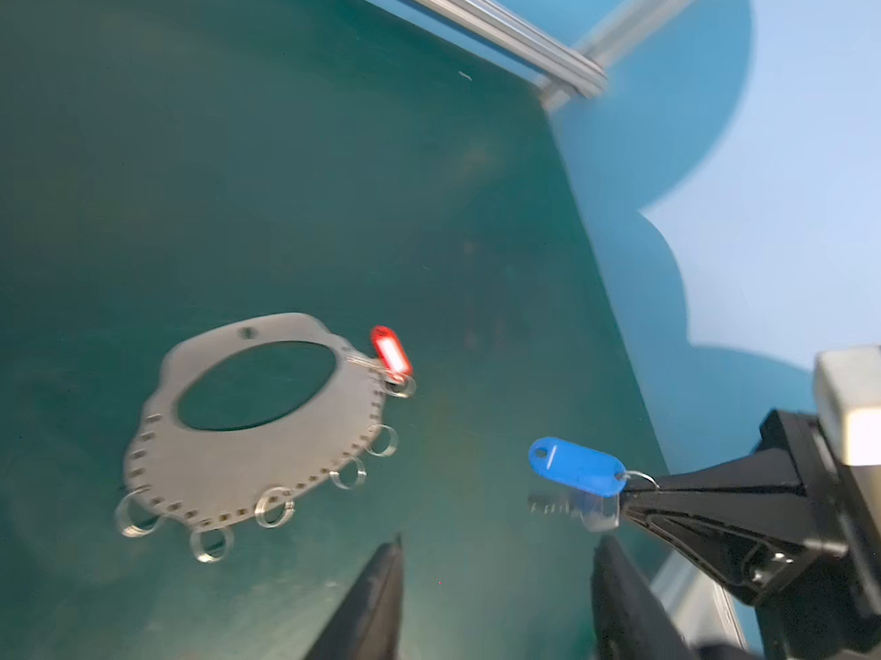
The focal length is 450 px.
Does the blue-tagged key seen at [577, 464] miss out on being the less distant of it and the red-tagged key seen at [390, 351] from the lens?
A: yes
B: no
B
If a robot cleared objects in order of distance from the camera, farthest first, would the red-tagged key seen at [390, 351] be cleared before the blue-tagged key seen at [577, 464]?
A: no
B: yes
B
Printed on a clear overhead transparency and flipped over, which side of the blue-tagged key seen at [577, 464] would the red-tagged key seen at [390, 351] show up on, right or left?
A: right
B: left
A
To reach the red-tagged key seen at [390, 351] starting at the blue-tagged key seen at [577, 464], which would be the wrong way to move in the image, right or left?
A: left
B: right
B
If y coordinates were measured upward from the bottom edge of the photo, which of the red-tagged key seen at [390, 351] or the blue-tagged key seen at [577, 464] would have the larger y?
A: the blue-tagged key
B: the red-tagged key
B
